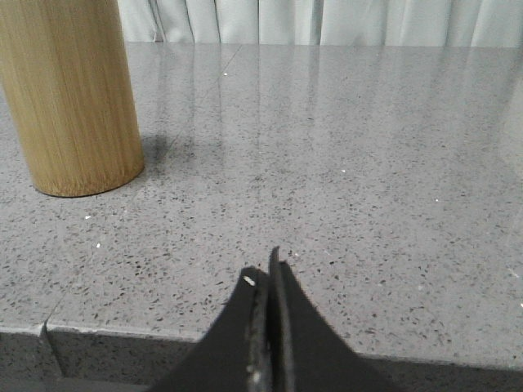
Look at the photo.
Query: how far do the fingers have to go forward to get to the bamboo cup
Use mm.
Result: About 153 mm
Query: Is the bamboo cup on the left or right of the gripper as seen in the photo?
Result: Left
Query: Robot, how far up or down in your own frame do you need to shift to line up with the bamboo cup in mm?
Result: 50 mm up
